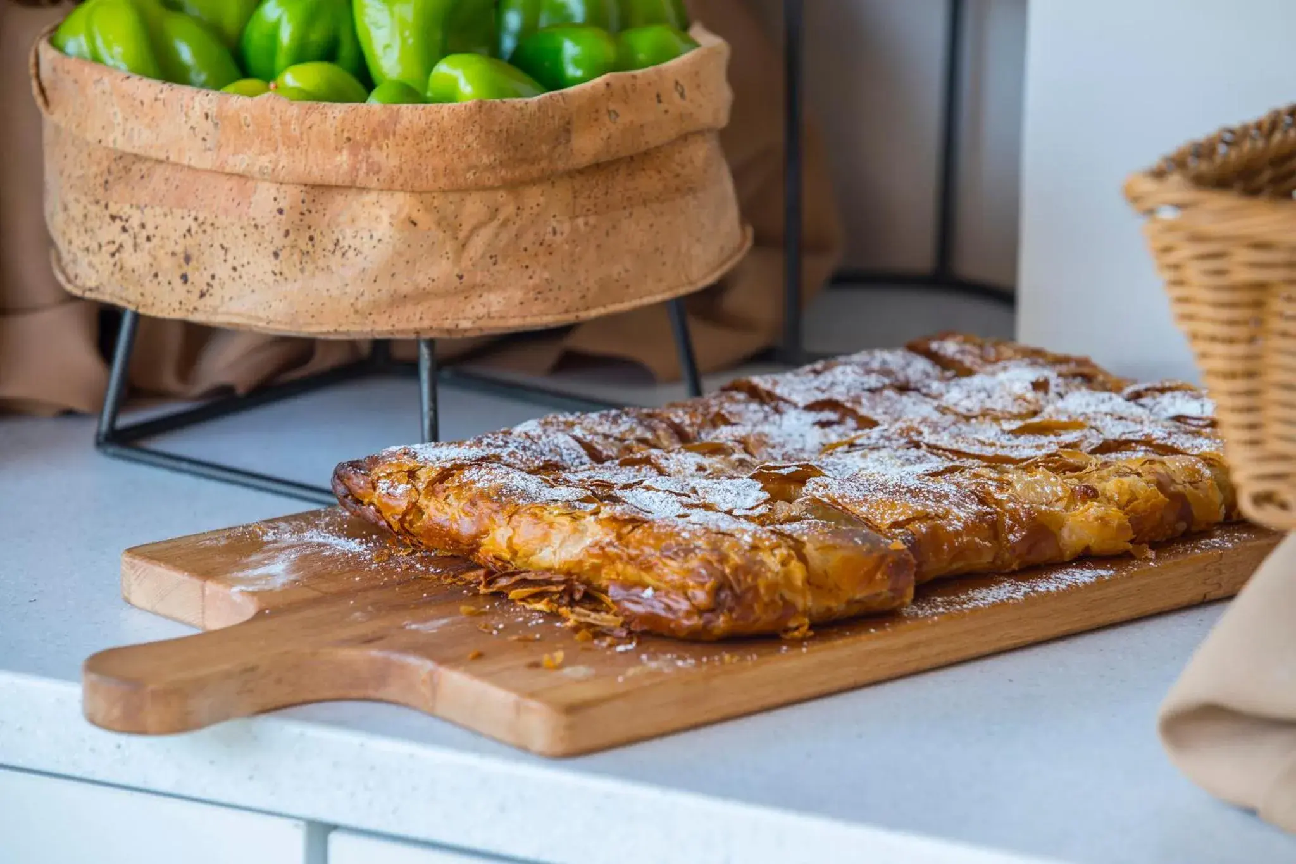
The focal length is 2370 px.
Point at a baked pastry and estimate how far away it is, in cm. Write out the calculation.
Location: (813, 490)
Endpoints: (353, 509), (1221, 451)
Apparent size = √((1221 − 353)² + (509 − 451)²) = 870 px
True size ≈ 31.6 cm
Distance = focal length × true size ÷ apparent size = 2370 × 31.6 ÷ 870 = 86.1 cm
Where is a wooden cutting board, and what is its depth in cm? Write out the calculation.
Location: (529, 662)
Endpoints: (85, 671), (1236, 590)
Apparent size = √((1236 − 85)² + (671 − 590)²) = 1154 px
True size ≈ 38.7 cm
Distance = focal length × true size ÷ apparent size = 2370 × 38.7 ÷ 1154 = 79.5 cm
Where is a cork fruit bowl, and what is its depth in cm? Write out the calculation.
Location: (390, 199)
Endpoints: (48, 199), (733, 199)
Apparent size = 733 − 48 = 685 px
True size ≈ 27.4 cm
Distance = focal length × true size ÷ apparent size = 2370 × 27.4 ÷ 685 = 94.8 cm
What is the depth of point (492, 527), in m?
0.832
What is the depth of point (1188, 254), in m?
0.656
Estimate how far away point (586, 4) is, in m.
1.013
